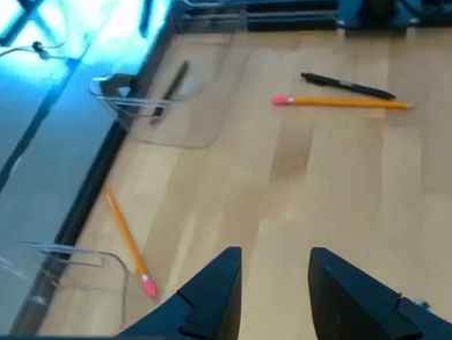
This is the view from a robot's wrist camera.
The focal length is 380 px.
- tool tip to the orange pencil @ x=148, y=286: 37 centimetres.
